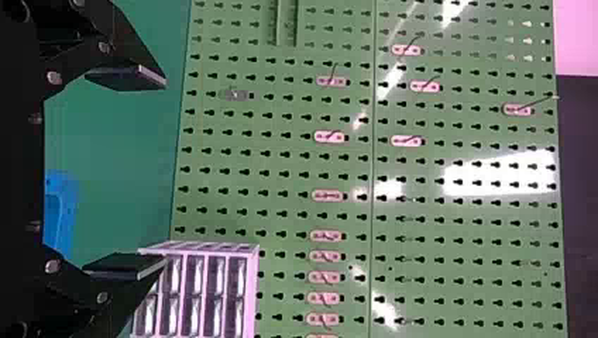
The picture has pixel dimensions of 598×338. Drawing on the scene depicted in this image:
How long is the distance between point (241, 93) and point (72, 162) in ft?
1.476

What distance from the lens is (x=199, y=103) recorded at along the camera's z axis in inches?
30.81

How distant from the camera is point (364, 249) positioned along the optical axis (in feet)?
2.470

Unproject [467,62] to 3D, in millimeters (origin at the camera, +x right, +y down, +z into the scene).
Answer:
(454, -292, 811)

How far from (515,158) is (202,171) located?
0.813 m

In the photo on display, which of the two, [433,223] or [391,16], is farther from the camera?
[391,16]

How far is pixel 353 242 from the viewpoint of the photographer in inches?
29.71

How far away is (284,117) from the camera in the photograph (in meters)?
0.804

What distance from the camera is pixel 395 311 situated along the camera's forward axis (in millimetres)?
740

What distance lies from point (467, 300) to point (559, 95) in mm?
657

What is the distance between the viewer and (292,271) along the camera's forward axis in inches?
29.30

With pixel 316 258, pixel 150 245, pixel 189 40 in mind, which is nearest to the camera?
pixel 150 245

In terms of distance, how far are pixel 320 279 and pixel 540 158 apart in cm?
65.2

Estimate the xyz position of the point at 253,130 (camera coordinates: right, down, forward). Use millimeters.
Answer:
(-115, -104, 777)

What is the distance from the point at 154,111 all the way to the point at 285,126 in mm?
306

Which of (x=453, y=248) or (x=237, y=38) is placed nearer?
(x=453, y=248)

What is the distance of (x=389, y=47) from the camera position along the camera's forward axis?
810 mm

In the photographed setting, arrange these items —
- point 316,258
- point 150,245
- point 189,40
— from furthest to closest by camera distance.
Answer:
point 189,40, point 316,258, point 150,245

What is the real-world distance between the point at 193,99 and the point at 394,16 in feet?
1.904

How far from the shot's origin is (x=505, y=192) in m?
0.775

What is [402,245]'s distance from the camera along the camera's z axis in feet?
2.483

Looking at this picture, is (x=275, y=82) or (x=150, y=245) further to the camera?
(x=275, y=82)

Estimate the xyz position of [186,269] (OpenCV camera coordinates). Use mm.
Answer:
(-217, 192, 590)
